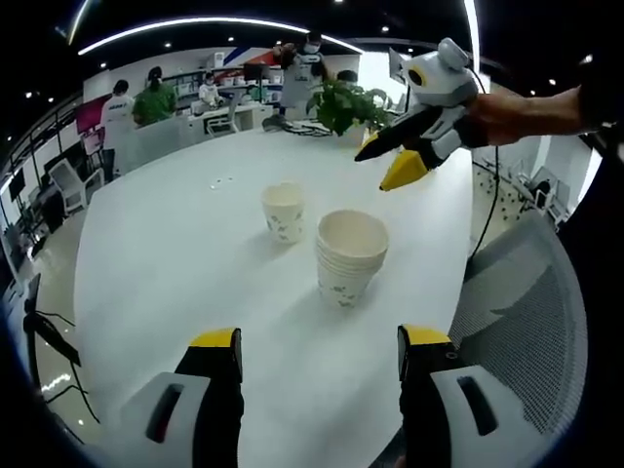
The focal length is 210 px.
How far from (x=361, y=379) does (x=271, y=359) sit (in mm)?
101

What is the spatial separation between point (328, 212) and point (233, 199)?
0.218 meters

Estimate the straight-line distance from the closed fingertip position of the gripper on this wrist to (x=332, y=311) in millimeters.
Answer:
133

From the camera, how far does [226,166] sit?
60.6 cm

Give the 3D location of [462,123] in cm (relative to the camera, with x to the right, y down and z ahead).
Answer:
(16.6, -12.9, 16.7)

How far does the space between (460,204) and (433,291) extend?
0.386 m

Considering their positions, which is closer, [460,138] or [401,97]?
[460,138]

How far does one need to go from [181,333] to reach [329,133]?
1083 mm

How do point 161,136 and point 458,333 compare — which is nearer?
point 458,333

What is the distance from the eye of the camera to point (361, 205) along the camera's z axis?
0.448 m

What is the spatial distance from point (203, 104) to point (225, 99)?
2.047ft

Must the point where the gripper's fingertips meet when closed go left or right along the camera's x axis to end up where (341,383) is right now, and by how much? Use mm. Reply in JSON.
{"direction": "right", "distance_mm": 28}

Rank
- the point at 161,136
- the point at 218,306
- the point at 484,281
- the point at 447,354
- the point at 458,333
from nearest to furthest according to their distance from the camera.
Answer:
1. the point at 447,354
2. the point at 218,306
3. the point at 458,333
4. the point at 484,281
5. the point at 161,136

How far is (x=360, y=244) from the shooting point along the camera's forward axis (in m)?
0.237

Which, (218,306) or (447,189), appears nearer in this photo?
(218,306)

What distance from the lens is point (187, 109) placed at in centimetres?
269.9

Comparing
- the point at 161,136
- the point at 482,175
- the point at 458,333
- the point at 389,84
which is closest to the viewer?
the point at 458,333

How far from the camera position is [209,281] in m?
0.267

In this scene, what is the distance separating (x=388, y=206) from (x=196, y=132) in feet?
8.038

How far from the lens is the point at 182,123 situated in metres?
0.774

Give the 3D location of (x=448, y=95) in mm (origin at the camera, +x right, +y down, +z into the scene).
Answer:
(152, -164, 163)

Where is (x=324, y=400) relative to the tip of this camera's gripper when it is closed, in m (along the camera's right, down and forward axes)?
(0.009, 0.118, 0.038)

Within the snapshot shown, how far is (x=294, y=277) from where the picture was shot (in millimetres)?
287

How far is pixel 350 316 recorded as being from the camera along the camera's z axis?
243 millimetres

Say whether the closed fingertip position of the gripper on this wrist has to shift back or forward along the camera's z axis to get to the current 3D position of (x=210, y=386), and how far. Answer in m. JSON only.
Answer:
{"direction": "back", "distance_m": 0.070}

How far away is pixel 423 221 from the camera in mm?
417

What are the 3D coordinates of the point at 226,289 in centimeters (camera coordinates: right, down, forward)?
(-12.7, 7.4, 26.1)
